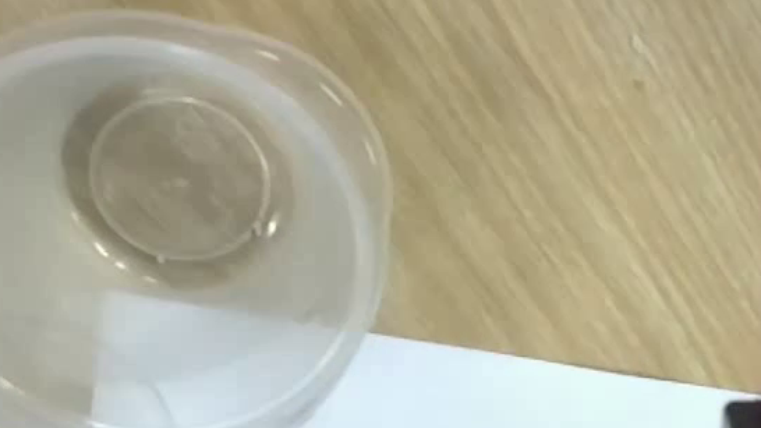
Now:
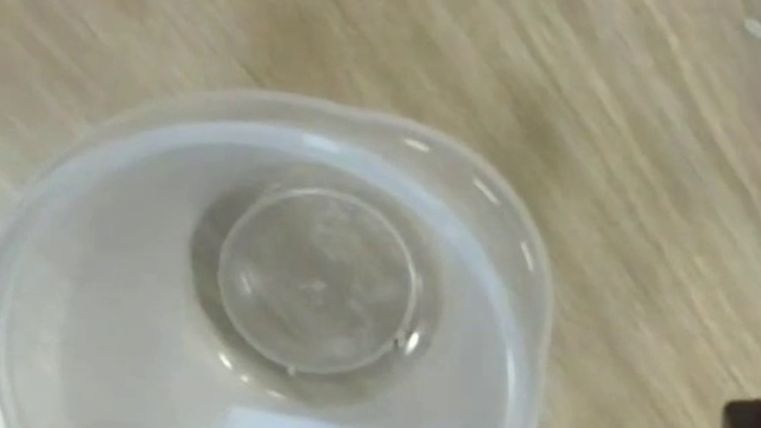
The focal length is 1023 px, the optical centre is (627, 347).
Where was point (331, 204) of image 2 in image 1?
[189, 110]
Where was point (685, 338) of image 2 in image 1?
[504, 222]
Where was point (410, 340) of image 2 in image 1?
[267, 229]
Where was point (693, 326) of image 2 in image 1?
[510, 213]
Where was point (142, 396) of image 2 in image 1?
[30, 280]
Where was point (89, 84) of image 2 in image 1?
out of view
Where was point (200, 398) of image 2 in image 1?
[78, 283]
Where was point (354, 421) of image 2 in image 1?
[220, 301]
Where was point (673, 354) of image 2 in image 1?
[495, 237]
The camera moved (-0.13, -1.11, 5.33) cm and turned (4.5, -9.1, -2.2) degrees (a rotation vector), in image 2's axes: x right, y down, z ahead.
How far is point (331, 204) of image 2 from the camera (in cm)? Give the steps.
Match in image 1: (189, 110)
Lens distortion: small
Without the rotation = (189, 110) rotated by (-4.5, 9.1, 2.2) degrees = (383, 191)
Parallax in x = 383 - 331 = 52 px
Pixels from centre = 383 - 627 = -244 px
Depth = (focal length * move right - pixels from centre * move ahead) / parallax = (1023 * (-0.13) - (-244) * 5.33) / 52 = (-132.99 - (-1300.52)) / 52 = 1167.53 / 52 = 22.5 cm
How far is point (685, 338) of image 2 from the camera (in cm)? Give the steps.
Match in image 1: (504, 222)
Lens distortion: small
Without the rotation = (504, 222) rotated by (-4.5, 9.1, 2.2) degrees = (671, 302)
Parallax in y = 302 - 338 = -36 px
Pixels from centre = 302 - 347 = -45 px
Depth = (focal length * move down - pixels from centre * move ahead) / parallax = (1023 * (-1.11) - (-45) * 5.33) / (-36) = (-1135.53 - (-239.85)) / (-36) = -895.68 / (-36) = 24.9 cm
